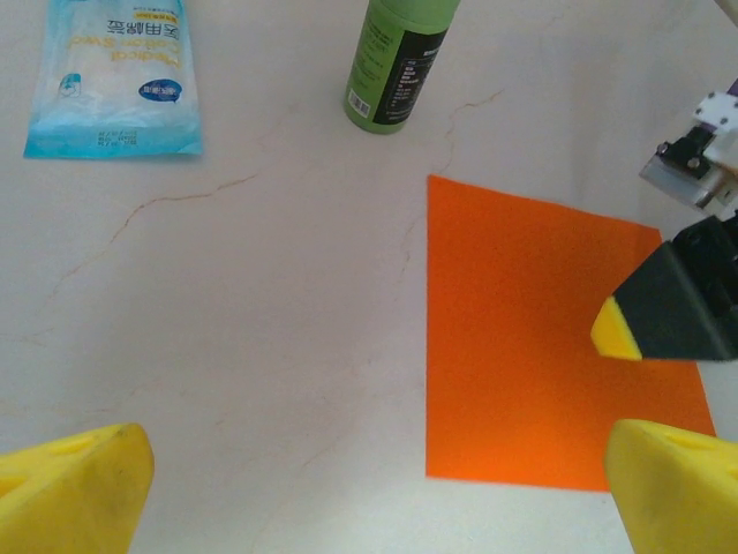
Input: how far sideways is the orange sheet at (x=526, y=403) from the tool tip
[a] 8.9 cm left
[b] 8.9 cm right
Output: b
Input: Please report the distance between the lens and the orange sheet.
[a] 110.7 cm
[b] 26.4 cm
[c] 12.9 cm
[d] 54.0 cm
Output: b
